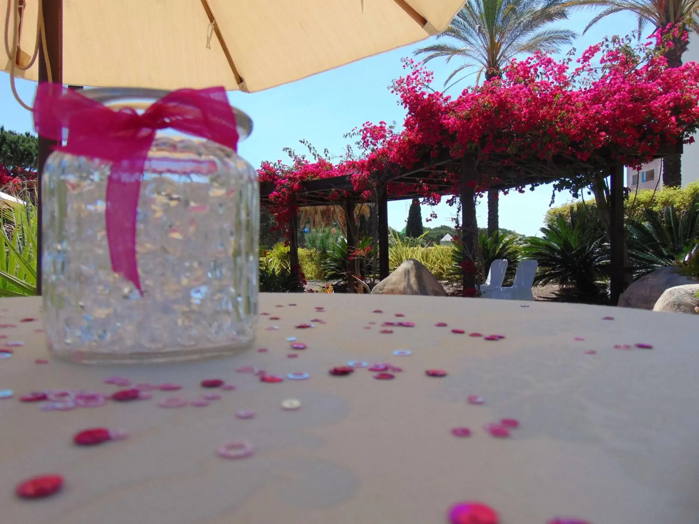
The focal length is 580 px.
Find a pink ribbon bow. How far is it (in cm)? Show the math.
Position in the image: (128, 146)
Opposite edges: (59, 150), (226, 100)
Apparent span = sqrt((226 - 59)^2 + (150 - 100)^2) = 174 px
Physical span ≈ 7.2 cm
Depth = focal length * physical span / apparent span = 580 * 7.2 / 174 = 24.0 cm
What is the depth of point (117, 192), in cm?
24.1
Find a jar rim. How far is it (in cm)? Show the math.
Position in the image: (156, 96)
Opposite edges: (82, 90), (251, 124)
Apparent span = sqrt((251 - 82)^2 + (124 - 90)^2) = 172 px
Physical span ≈ 7.2 cm
Depth = focal length * physical span / apparent span = 580 * 7.2 / 172 = 24.3 cm
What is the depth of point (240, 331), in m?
0.28
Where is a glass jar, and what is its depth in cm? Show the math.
Position in the image: (168, 252)
Opposite edges: (111, 361), (235, 110)
Apparent span = sqrt((235 - 111)^2 + (361 - 110)^2) = 280 px
Physical span ≈ 12.7 cm
Depth = focal length * physical span / apparent span = 580 * 12.7 / 280 = 26.3 cm
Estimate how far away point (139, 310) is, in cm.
25.8
